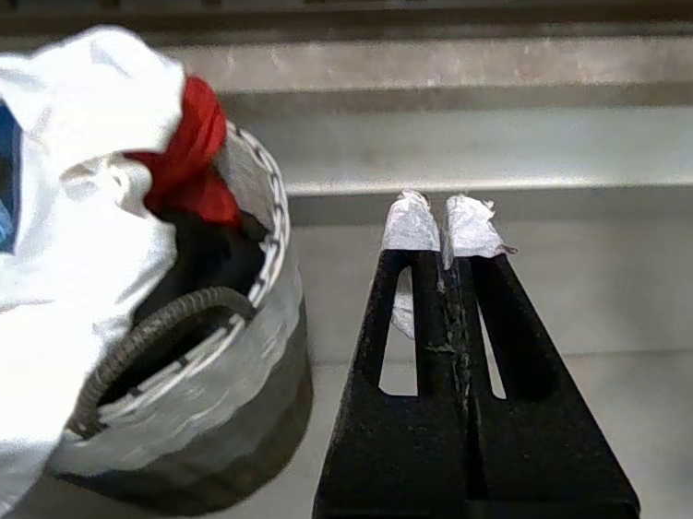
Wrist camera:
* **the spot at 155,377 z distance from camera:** 42.4 cm
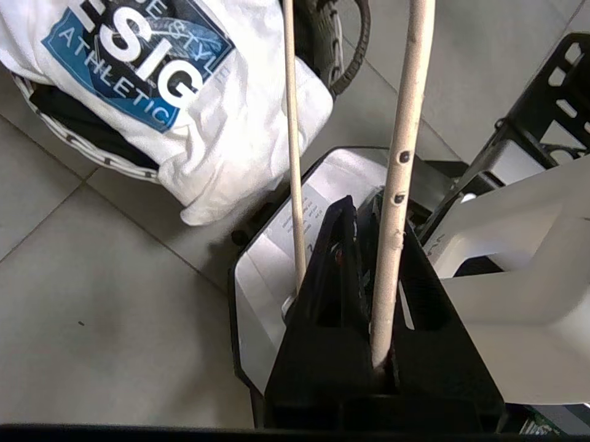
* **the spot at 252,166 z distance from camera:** 46.1 cm
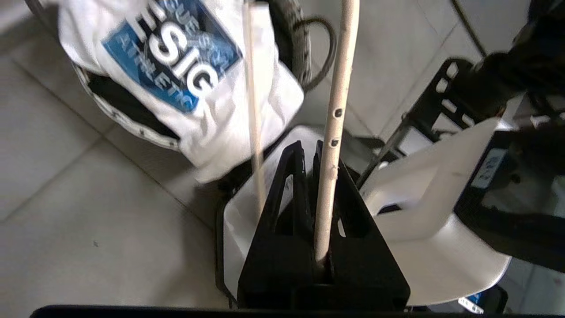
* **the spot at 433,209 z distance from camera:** 24.8 cm
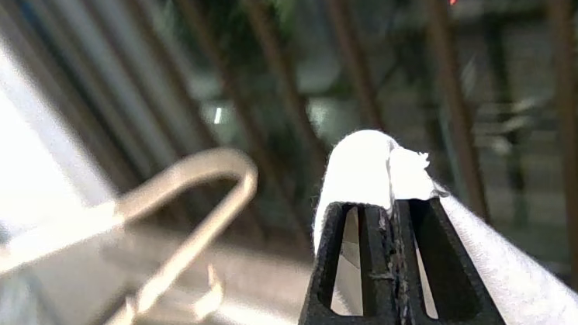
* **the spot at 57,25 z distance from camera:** 105.1 cm
